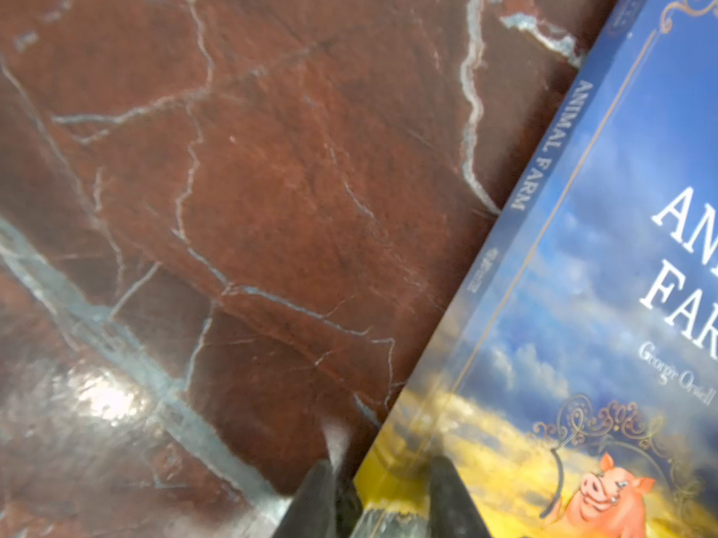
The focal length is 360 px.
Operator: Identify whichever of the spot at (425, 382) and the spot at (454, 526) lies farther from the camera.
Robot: the spot at (425, 382)
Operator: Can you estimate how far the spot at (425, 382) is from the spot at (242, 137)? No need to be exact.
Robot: 3 inches
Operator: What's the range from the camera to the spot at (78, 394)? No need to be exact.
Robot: 3 inches
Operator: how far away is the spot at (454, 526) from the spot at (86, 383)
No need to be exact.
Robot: 3 inches
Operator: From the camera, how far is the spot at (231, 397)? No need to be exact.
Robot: 3 inches
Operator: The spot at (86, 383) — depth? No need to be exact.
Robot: 3 inches
